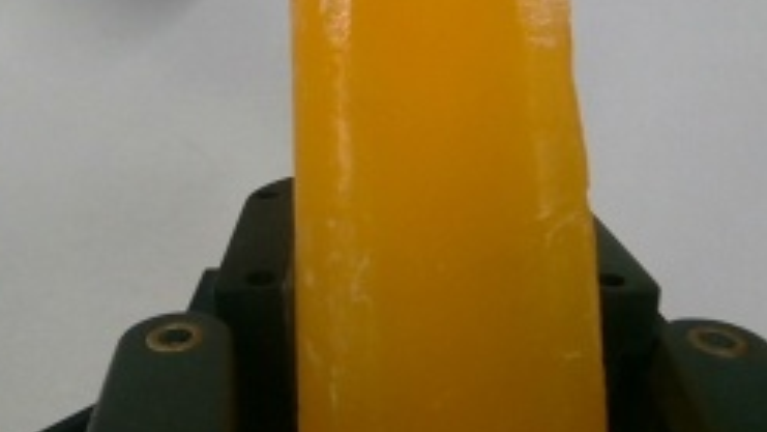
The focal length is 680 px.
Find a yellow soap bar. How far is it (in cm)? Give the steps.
Pixel: (451, 383)
Edge pixels: (296, 256), (591, 245)
Apparent size = sqrt((591 - 296)**2 + (256 - 245)**2) = 295 px
Actual size ~ 3.3 cm
Distance from the camera = focal length * actual size / apparent size = 680 * 3.3 / 295 = 7.6 cm
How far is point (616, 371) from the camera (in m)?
0.082
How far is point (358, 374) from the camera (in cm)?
7.2
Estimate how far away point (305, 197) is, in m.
0.076
